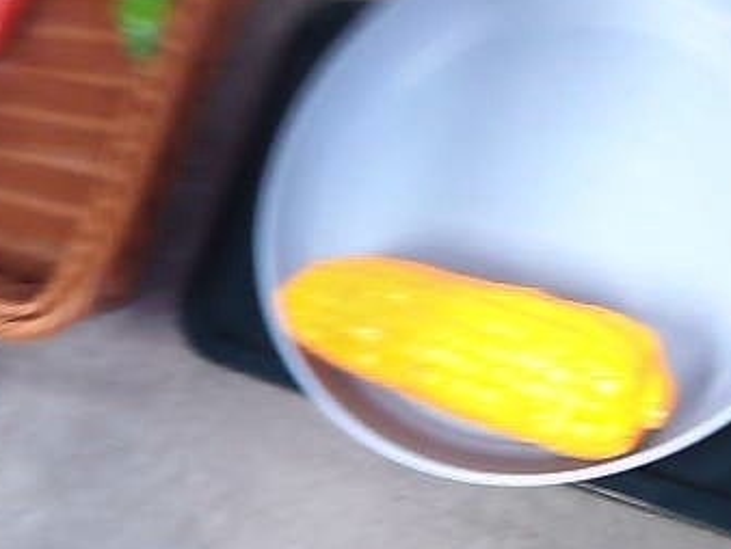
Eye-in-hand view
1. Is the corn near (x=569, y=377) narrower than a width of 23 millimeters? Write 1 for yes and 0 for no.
0
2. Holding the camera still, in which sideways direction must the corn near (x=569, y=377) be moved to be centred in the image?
left
